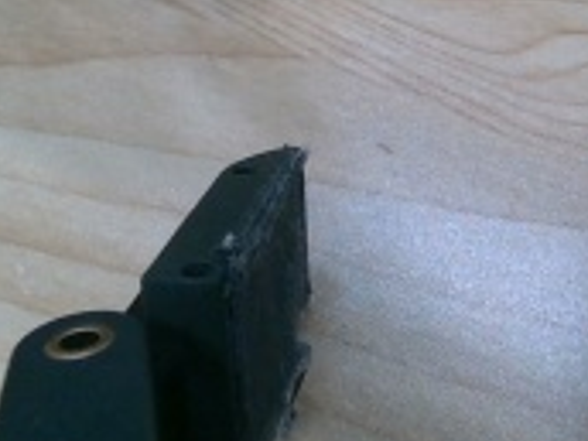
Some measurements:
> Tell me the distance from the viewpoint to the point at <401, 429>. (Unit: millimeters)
99
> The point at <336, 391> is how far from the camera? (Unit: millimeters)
103
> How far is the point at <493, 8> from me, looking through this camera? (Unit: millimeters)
129
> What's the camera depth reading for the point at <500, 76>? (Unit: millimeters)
122
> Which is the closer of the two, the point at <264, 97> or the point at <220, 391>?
point at <220, 391>
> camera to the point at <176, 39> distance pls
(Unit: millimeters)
136
